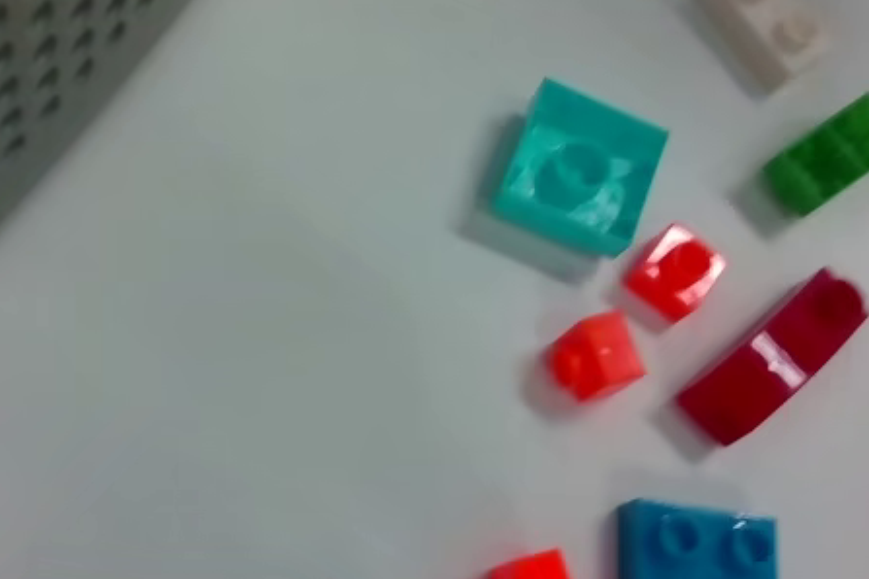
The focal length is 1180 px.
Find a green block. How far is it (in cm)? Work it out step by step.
Position in the image: (858, 136)
Edge pixels: (815, 130), (852, 182)
Apparent size = √((852 − 815)² + (182 − 130)²) = 64 px
Real size ≈ 1.5 cm
Depth = focal length × real size / apparent size = 1180 × 1.5 / 64 = 27.7 cm
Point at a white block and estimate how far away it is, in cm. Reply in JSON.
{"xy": [766, 26], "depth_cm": 29.0}
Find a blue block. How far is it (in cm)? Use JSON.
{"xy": [698, 568], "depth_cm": 24.7}
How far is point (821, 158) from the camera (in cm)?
28.2
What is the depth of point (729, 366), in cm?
26.2
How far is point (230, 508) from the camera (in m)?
0.24
